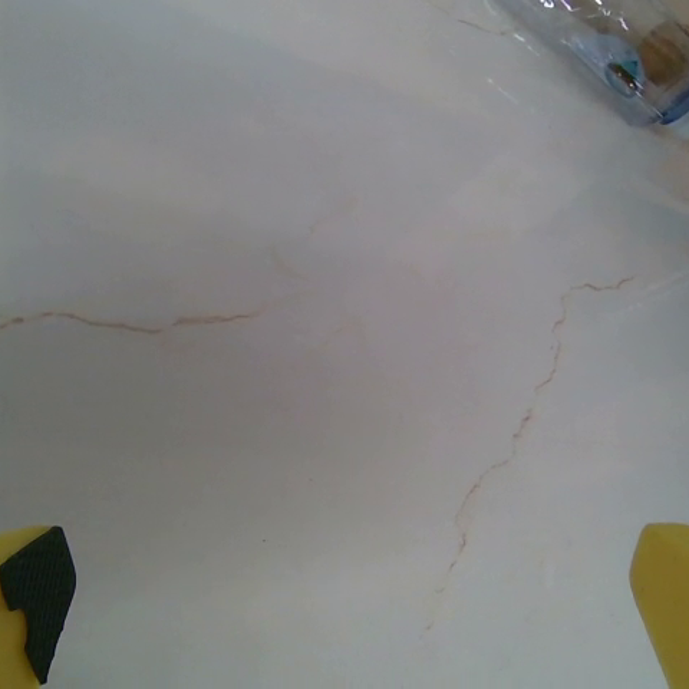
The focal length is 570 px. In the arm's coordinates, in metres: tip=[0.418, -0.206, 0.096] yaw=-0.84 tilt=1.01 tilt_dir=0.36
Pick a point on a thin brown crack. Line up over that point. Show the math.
Thin brown crack: pixel (188, 322)
Spot straight below the gripper: (212, 580)
Gap right in the image: about -0.016 m
Gap up in the image: about 0.075 m
Image right, in the arm's axes = (cos(yaw), sin(yaw)) = (cos(-0.84), sin(-0.84)) = (0.667, -0.745)
Image up, in the arm's axes = (-sin(yaw), cos(yaw)) = (0.745, 0.667)
Move = gap right * image right + gap up * image up = -0.016 * (0.667, -0.745) + 0.075 * (0.745, 0.667) = (0.045, 0.062) m
New position = tip + move = (0.418, -0.206) + (0.045, 0.062) = (0.463, -0.144) m
Distance to move = sqrt(0.045^2 + 0.062^2) = 0.077 m
Lined up before moving (within 0.02 m)? 0.077 >= 0.02, so no
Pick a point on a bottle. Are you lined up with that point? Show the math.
Bottle: pixel (632, 43)
Spot straight below the gripper: (212, 580)
Gap right in the image: about 0.232 m
Gap up in the image: about 0.324 m
Image right, in the arm's axes = (cos(yaw), sin(yaw)) = (cos(-0.84), sin(-0.84)) = (0.667, -0.745)
Image up, in the arm's axes = (-sin(yaw), cos(yaw)) = (0.745, 0.667)
Move = gap right * image right + gap up * image up = 0.232 * (0.667, -0.745) + 0.324 * (0.745, 0.667) = (0.396, 0.043) m
New position = tip + move = (0.418, -0.206) + (0.396, 0.043) = (0.814, -0.163) m
Distance to move = sqrt(0.396^2 + 0.043^2) = 0.398 m
Lined up (within 0.02 m)? 0.398 >= 0.02, so no
